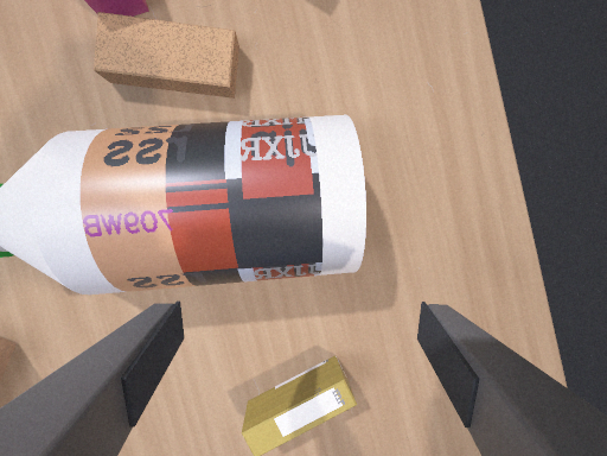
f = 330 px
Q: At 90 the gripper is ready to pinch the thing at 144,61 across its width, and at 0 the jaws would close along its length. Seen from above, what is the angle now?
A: about 5 deg
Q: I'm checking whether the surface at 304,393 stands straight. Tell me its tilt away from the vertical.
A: about 1 deg
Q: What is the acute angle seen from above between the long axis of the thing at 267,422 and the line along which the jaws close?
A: about 27 deg
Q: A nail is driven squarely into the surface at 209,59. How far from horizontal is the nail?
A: about 90 deg
